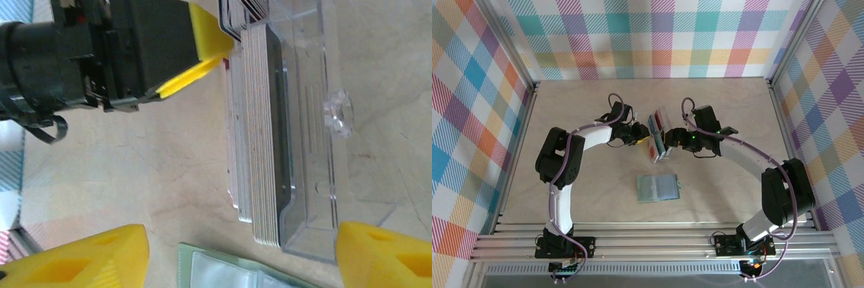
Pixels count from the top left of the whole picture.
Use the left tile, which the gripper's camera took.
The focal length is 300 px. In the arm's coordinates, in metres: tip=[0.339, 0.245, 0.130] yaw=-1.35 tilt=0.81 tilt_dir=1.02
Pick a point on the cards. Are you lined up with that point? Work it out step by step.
Cards: pixel (255, 134)
Spot straight below the gripper: (352, 191)
Gap right in the image: about -0.024 m
Gap up in the image: about 0.035 m
Image right, in the arm's axes = (cos(yaw), sin(yaw)) = (cos(-1.35), sin(-1.35)) = (0.219, -0.976)
Image up, in the arm's axes = (-sin(yaw), cos(yaw)) = (0.976, 0.219)
Move = gap right * image right + gap up * image up = -0.024 * (0.219, -0.976) + 0.035 * (0.976, 0.219) = (0.029, 0.031) m
Goal = tip + move = (0.339, 0.245) + (0.029, 0.031) = (0.368, 0.276) m
Length of the move = sqrt(0.029^2 + 0.031^2) = 0.042 m
Lined up (within 0.02 m)? 0.042 >= 0.02, so no
